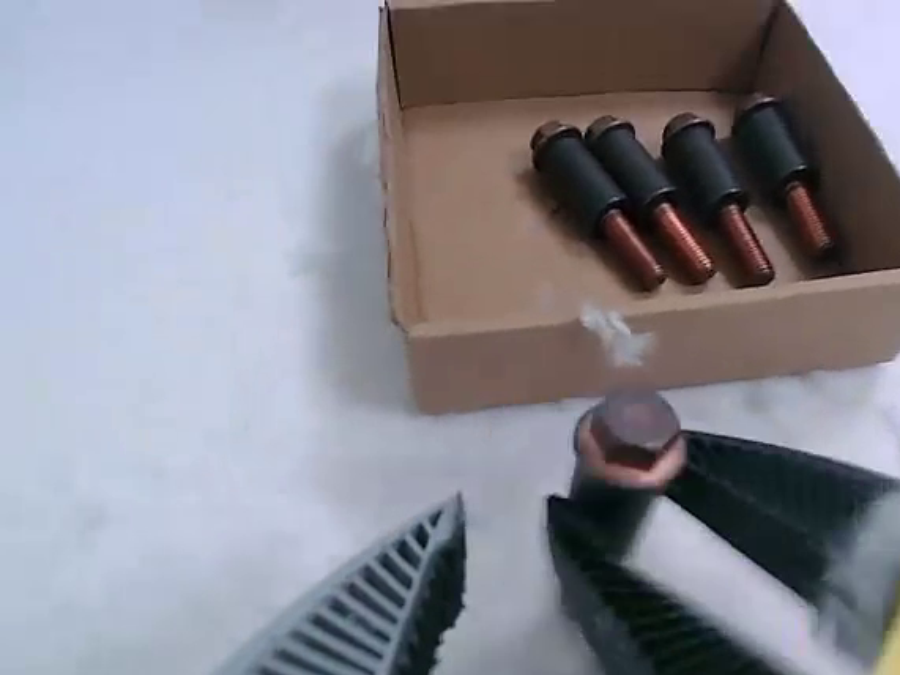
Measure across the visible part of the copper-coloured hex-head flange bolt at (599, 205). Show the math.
Real span: about 1.7 cm
Edges: (578, 222), (620, 191)
Span in the image = sqrt((620 - 578)^2 + (222 - 191)^2) = 52 px
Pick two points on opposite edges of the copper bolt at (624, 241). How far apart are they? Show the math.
Real span: about 2.9 cm
Edges: (605, 215), (656, 286)
Span in the image = sqrt((656 - 605)^2 + (286 - 215)^2) = 87 px
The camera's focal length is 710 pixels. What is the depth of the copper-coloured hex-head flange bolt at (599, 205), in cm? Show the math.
Distance = focal length * real span / span in the image = 710 * 1.7 / 52 = 23.2 cm
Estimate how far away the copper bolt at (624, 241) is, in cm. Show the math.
Distance = focal length * real span / span in the image = 710 * 2.9 / 87 = 23.7 cm
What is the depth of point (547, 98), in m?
0.279
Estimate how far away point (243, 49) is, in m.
0.304
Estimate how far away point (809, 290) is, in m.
0.179
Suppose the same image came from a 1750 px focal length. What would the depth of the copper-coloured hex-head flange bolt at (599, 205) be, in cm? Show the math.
Distance = focal length * real span / span in the image = 1750 * 1.7 / 52 = 57.2 cm
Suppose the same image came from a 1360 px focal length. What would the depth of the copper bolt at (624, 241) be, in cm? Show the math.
Distance = focal length * real span / span in the image = 1360 * 2.9 / 87 = 45.3 cm
